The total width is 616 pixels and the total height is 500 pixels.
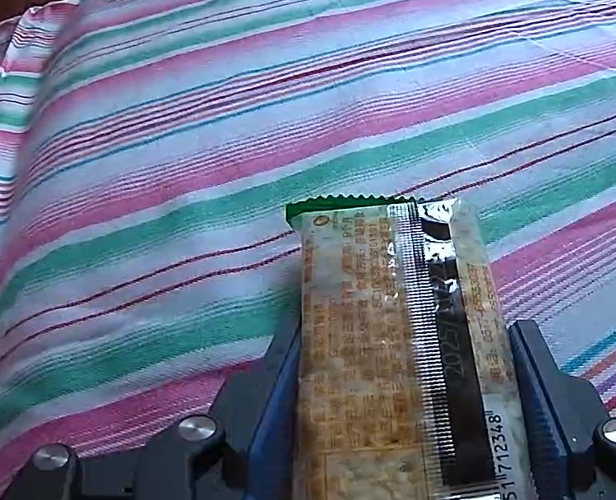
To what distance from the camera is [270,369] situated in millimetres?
100

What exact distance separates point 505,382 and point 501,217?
6.8cm

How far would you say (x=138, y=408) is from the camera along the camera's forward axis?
0.124 m

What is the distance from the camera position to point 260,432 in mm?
82

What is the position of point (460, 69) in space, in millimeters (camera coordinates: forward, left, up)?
(208, -67, 81)

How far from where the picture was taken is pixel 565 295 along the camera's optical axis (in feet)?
0.419

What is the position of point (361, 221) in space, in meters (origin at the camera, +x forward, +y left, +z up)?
(0.129, -0.014, 0.007)

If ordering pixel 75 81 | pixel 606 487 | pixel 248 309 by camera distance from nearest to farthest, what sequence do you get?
pixel 606 487
pixel 248 309
pixel 75 81

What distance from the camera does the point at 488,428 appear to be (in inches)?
3.55

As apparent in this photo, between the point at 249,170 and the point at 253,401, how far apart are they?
10.5 centimetres

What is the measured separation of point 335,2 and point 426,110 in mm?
121

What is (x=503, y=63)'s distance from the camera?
209 millimetres

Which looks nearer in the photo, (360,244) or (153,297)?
(360,244)

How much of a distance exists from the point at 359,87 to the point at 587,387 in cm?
15.8

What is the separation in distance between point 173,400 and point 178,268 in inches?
1.71

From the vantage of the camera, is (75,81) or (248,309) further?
(75,81)

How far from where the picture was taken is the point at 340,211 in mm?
132

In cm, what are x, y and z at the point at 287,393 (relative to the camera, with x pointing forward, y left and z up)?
(9.7, 0.5, -2.8)

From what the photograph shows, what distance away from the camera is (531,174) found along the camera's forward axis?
0.160 m

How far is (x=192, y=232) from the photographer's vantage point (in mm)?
162

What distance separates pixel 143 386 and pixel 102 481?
5.4cm

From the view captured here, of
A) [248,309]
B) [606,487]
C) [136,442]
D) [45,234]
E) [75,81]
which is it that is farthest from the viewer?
[75,81]

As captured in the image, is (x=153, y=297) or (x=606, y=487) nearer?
(x=606, y=487)
